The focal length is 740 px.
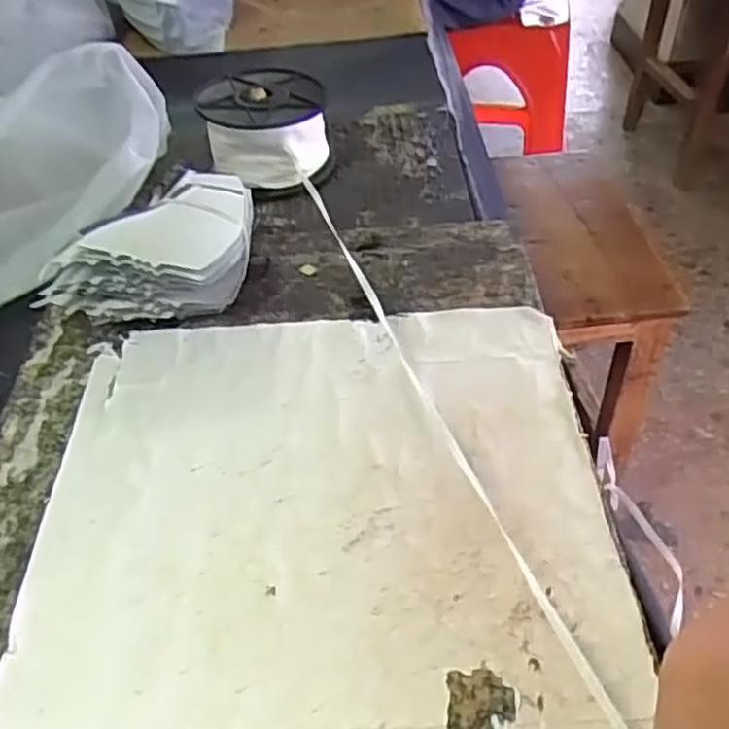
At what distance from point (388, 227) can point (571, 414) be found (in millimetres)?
192

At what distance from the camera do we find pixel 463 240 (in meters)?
0.484

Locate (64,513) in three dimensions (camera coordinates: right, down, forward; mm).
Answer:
(-138, 68, 341)

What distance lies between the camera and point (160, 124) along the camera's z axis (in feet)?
1.616

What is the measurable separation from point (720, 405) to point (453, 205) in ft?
3.388

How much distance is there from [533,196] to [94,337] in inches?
25.94

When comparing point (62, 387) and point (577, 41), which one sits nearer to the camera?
point (62, 387)

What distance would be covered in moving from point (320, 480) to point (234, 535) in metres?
0.047

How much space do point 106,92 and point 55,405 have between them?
0.693ft

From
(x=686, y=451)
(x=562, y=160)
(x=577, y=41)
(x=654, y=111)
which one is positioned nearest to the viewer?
(x=562, y=160)

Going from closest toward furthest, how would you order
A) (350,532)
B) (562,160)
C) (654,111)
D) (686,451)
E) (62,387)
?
(350,532) → (62,387) → (562,160) → (686,451) → (654,111)

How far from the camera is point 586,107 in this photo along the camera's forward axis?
2.246 m

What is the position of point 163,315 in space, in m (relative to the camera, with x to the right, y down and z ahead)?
(-0.116, -0.028, 0.429)

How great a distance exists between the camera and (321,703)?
279mm

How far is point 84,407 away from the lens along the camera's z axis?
38.8 cm

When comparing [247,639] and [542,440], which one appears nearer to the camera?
[247,639]

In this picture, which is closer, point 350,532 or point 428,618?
point 428,618

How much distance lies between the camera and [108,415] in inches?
15.11

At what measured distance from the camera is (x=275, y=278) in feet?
1.520

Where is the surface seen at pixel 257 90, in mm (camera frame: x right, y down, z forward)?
(-77, -196, 533)

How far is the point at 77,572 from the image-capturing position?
1.053 feet

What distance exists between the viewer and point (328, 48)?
0.770 meters

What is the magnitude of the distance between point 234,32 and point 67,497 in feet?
2.011
